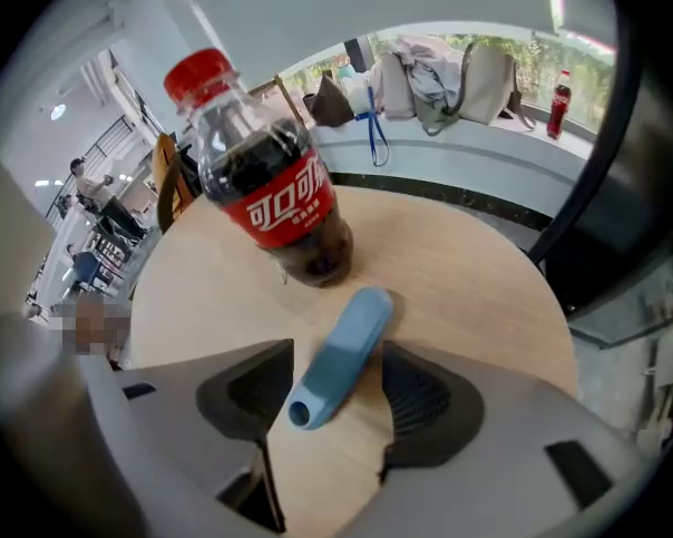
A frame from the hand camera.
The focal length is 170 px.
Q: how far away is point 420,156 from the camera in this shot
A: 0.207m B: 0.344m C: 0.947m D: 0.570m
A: D
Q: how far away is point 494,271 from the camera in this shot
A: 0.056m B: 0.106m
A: B
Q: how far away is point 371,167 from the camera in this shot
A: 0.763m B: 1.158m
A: A
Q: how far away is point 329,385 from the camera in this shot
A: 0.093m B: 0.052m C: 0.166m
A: A
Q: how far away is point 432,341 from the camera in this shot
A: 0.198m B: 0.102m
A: B
